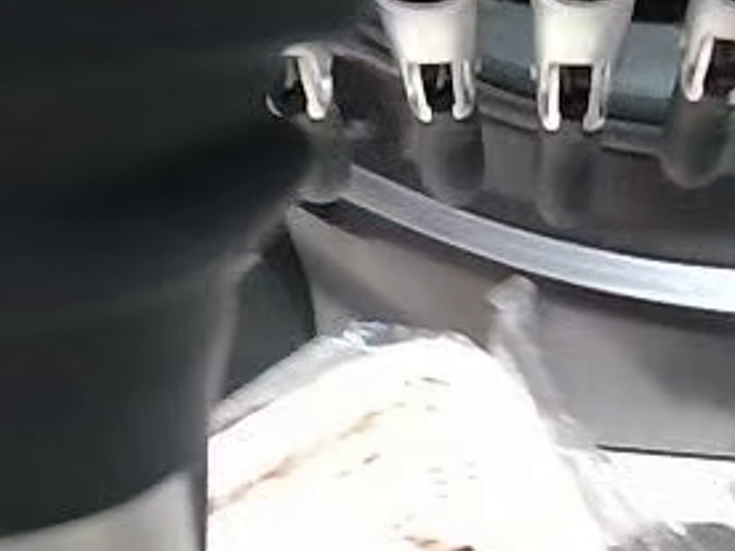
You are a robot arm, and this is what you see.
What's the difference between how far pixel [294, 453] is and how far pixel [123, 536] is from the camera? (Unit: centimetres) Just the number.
22.1
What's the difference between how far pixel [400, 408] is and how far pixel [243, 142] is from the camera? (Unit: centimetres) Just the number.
21.3
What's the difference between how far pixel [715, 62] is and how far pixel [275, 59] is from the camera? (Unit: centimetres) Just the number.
7.8
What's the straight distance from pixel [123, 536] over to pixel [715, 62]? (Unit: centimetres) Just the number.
12.3
